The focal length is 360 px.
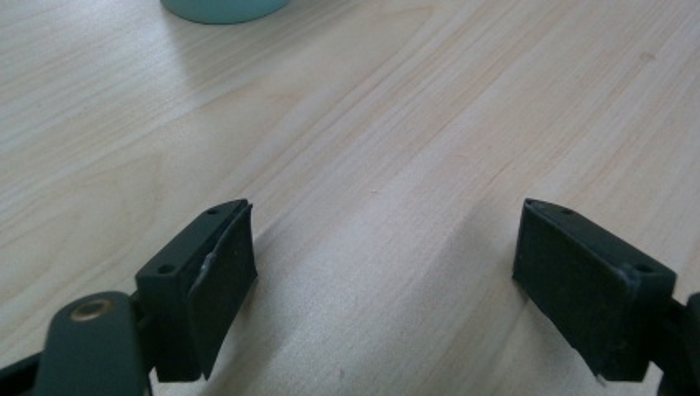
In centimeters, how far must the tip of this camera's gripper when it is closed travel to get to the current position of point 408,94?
5.6

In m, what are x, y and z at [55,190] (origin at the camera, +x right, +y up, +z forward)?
(-0.098, 0.003, 0.118)

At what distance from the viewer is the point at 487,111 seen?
0.136 meters

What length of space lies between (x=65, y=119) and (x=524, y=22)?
0.194 m

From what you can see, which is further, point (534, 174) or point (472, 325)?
point (534, 174)

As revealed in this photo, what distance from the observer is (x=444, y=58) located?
0.489 feet

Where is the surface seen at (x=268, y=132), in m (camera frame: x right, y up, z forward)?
(-0.030, 0.024, 0.130)

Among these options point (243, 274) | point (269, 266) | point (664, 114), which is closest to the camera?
point (243, 274)

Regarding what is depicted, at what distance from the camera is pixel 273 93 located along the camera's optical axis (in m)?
0.139

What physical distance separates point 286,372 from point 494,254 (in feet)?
0.225

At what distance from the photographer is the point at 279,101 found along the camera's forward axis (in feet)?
0.450

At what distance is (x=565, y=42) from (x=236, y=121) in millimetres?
143

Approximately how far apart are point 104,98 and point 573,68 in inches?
7.40

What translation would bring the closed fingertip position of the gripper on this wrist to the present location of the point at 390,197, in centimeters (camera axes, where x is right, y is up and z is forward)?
(0.4, 0.8, 0.4)

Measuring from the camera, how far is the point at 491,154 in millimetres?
127

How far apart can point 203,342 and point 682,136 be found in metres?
0.169

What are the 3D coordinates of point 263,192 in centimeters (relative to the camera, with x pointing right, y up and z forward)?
(-2.9, 0.2, 11.8)

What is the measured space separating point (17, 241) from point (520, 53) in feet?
0.639

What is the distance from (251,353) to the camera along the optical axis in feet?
0.312

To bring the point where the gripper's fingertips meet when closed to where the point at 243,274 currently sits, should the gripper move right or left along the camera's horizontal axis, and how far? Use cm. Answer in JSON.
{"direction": "left", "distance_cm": 3.5}

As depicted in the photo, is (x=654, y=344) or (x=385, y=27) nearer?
(x=654, y=344)

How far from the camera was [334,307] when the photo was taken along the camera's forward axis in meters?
0.101

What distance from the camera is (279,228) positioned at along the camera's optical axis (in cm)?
11.2

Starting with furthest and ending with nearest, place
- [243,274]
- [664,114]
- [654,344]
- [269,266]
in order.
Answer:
1. [664,114]
2. [269,266]
3. [243,274]
4. [654,344]

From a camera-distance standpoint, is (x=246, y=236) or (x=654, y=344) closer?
(x=654, y=344)

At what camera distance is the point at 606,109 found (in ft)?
0.449

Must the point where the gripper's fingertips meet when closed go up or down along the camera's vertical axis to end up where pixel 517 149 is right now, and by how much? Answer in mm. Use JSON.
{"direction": "up", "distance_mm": 25}
